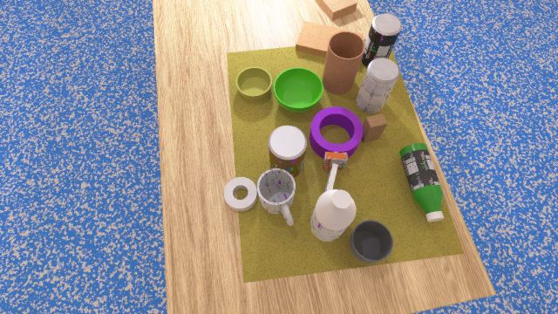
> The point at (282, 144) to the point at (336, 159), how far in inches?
~4.9 in
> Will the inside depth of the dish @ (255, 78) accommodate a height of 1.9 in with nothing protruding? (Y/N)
N
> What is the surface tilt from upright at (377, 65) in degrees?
~89 degrees
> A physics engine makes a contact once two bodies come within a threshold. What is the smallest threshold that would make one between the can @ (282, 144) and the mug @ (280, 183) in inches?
~0.3 in
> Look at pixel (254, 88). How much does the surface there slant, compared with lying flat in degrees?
~0 degrees
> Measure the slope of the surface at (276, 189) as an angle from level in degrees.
~0 degrees
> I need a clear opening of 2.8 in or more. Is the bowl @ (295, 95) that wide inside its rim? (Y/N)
Y
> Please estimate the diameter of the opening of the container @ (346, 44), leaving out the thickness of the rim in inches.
~2.9 in
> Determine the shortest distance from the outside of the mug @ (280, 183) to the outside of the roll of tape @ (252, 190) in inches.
~0.2 in
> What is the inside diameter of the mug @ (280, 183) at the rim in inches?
~2.6 in
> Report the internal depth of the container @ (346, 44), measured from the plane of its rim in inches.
~4.8 in
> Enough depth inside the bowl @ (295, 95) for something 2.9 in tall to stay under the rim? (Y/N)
N
